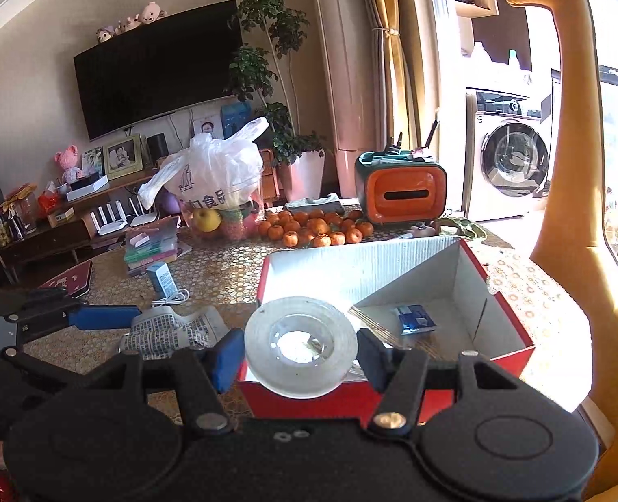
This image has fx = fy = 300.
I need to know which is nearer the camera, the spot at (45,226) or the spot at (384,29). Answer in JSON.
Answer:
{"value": "spot at (384,29)"}
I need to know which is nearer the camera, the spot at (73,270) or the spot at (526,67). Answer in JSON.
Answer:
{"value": "spot at (73,270)"}
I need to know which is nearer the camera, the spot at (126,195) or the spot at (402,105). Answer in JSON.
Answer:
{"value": "spot at (402,105)"}
